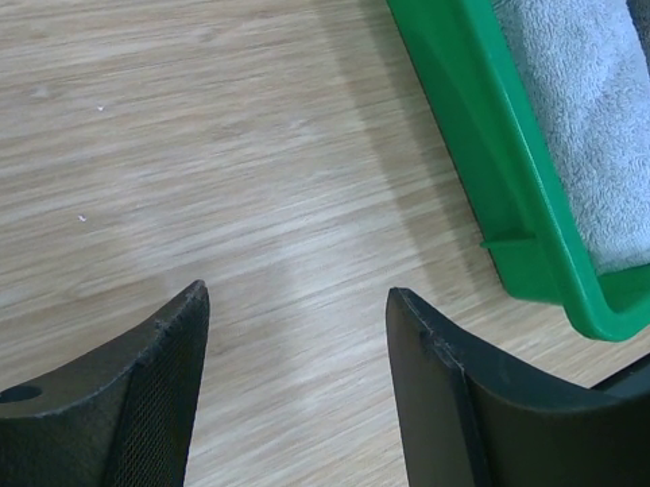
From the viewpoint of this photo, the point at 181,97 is 8.3 inches away.
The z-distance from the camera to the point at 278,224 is 8.8 inches.
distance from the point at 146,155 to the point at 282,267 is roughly 2.8 inches
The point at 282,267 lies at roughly 8.7 inches from the camera.
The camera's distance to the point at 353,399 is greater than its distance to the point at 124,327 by 1.4 inches.
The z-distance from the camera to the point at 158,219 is 8.0 inches.
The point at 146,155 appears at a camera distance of 8.0 inches.
